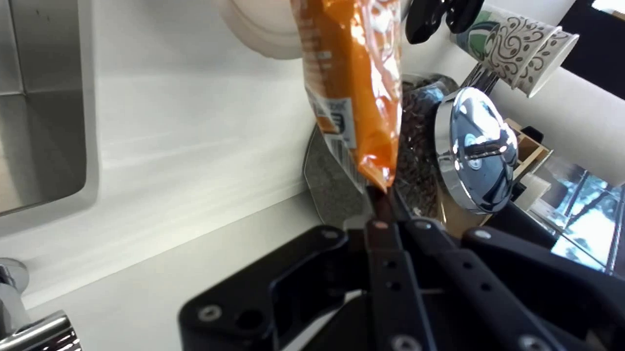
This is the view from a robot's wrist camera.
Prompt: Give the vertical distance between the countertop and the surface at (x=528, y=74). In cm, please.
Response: 11.8 centimetres.

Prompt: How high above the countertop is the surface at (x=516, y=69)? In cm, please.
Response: 10.3 centimetres.

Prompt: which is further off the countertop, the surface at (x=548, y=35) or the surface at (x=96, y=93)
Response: The surface at (x=548, y=35).

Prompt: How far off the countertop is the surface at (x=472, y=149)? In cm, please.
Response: 14.8 centimetres.

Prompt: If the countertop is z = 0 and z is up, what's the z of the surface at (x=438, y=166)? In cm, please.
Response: 13.8 centimetres.

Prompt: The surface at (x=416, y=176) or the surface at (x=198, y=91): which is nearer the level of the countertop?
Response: The surface at (x=198, y=91).

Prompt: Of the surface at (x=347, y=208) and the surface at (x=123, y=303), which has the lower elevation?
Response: The surface at (x=123, y=303).

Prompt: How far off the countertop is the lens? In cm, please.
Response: 19.7 centimetres.

